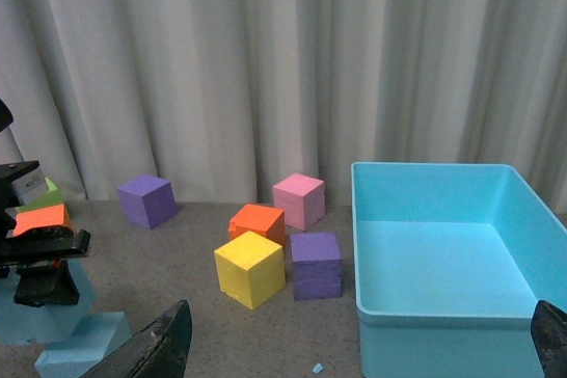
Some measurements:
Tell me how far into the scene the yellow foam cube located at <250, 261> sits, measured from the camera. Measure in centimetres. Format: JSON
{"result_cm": 47.5}
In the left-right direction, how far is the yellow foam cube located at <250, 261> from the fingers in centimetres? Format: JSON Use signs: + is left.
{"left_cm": 8.8}
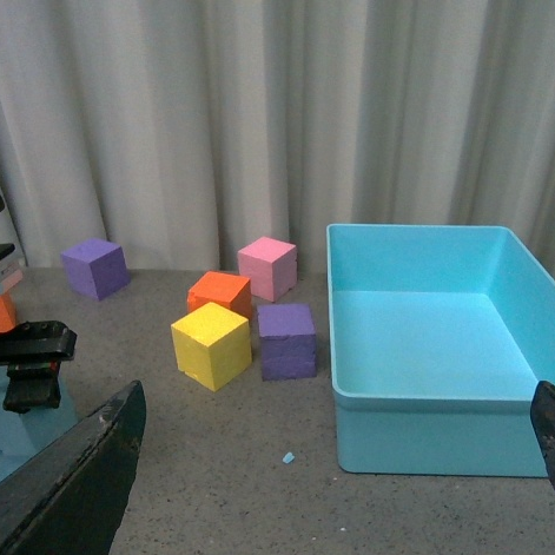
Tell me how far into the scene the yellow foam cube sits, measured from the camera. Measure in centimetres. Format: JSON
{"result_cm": 47.5}
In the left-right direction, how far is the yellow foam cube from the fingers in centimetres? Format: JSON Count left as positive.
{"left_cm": 8.8}
